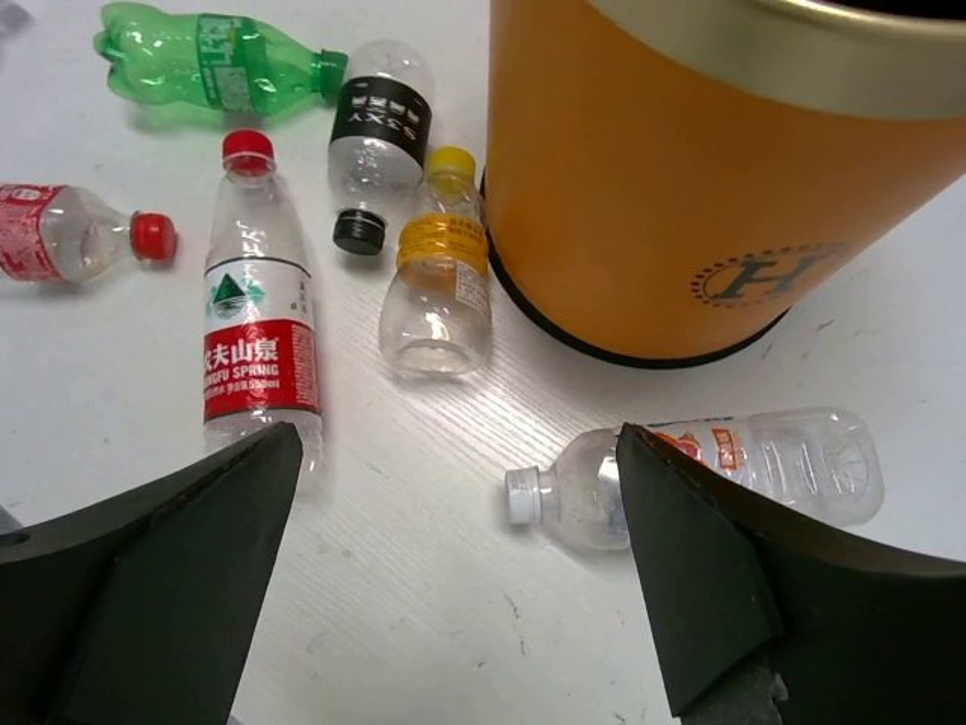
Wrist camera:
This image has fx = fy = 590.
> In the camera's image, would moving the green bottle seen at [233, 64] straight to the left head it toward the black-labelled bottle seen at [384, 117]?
no
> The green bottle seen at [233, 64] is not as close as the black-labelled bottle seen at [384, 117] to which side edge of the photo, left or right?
right
